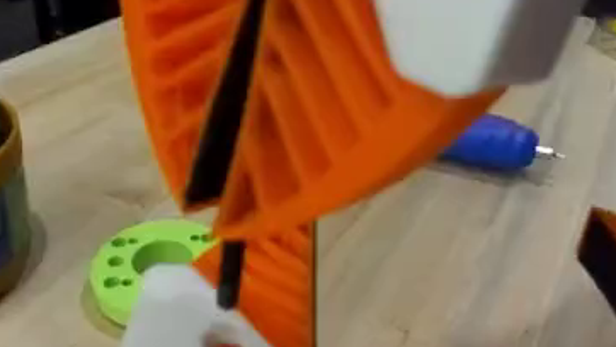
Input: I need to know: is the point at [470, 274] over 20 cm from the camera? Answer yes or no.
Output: Yes
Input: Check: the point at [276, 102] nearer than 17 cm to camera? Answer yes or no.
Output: Yes
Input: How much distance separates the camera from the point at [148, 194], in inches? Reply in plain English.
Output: The distance from the camera to the point at [148, 194] is 19 in.
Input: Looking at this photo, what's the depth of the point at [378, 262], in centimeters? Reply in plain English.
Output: The z-distance from the camera to the point at [378, 262] is 43 cm.
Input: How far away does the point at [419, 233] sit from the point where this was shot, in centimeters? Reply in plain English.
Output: The point at [419, 233] is at a depth of 46 cm.
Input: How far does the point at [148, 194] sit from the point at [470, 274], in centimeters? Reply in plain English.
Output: Straight-line distance, the point at [470, 274] to the point at [148, 194]: 25 cm.
